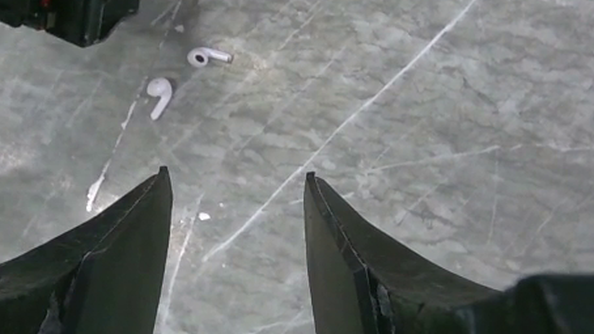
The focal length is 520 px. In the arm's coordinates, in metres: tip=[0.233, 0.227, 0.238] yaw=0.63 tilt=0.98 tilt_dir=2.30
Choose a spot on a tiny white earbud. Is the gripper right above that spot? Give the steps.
Tiny white earbud: at (160, 88)
Spot straight below the gripper: (294, 180)
Offset right in the image: about -0.098 m
Offset up in the image: about 0.068 m
Image right, in the arm's axes = (cos(yaw), sin(yaw)) = (cos(0.63), sin(0.63)) = (0.808, 0.589)
Image up, in the arm's axes = (-sin(yaw), cos(yaw)) = (-0.589, 0.808)
Move = offset right * image right + offset up * image up = -0.098 * (0.808, 0.589) + 0.068 * (-0.589, 0.808) = (-0.119, -0.003) m
Goal = tip + move = (0.233, 0.227) + (-0.119, -0.003) = (0.114, 0.224) m
Length of the move = sqrt((-0.119)^2 + (-0.003)^2) = 0.119 m
Lined up (within 0.02 m)? 0.119 >= 0.02, so no
